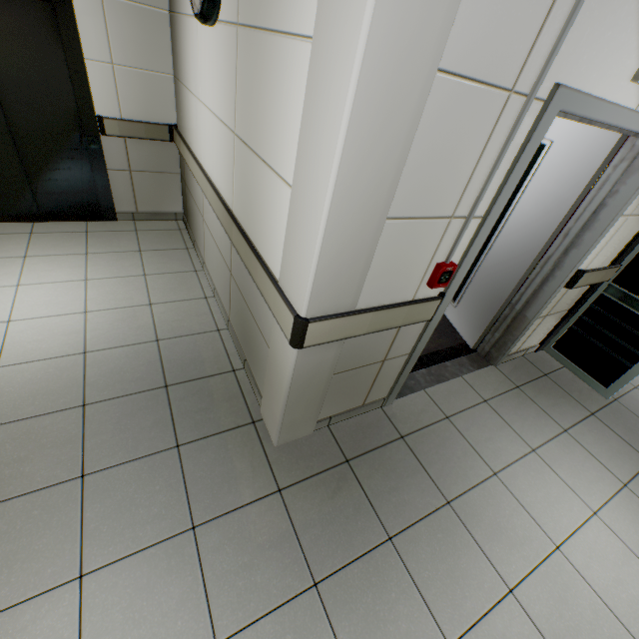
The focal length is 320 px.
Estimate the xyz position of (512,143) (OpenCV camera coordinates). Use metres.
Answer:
(0.84, -0.77, 1.39)

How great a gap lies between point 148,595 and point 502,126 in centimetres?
260

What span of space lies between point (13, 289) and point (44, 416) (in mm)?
1506

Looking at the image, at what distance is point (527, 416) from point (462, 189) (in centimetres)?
237

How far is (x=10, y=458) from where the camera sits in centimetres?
181

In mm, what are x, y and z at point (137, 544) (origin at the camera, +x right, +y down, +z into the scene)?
(-930, 1149, 1631)

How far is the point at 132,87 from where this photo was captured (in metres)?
3.31

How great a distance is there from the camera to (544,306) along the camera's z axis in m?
2.81

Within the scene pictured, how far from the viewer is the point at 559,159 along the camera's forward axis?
2.55 meters

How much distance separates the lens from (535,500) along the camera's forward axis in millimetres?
2248

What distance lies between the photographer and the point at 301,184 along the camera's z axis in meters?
1.27

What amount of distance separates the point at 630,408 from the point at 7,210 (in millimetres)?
6959

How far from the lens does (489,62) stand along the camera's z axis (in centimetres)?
109

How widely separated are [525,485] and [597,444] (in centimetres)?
101

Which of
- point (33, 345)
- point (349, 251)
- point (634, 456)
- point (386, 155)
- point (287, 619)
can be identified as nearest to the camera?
point (386, 155)

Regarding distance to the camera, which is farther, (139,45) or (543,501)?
(139,45)

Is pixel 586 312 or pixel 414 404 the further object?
pixel 586 312

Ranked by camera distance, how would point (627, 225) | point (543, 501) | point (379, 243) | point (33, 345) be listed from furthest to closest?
point (627, 225), point (33, 345), point (543, 501), point (379, 243)

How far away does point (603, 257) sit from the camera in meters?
2.77

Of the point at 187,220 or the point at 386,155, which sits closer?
the point at 386,155

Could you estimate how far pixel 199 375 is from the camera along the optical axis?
98.0 inches

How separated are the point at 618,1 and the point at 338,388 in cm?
211

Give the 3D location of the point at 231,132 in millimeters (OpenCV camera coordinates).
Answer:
(-556, -1178, 2010)
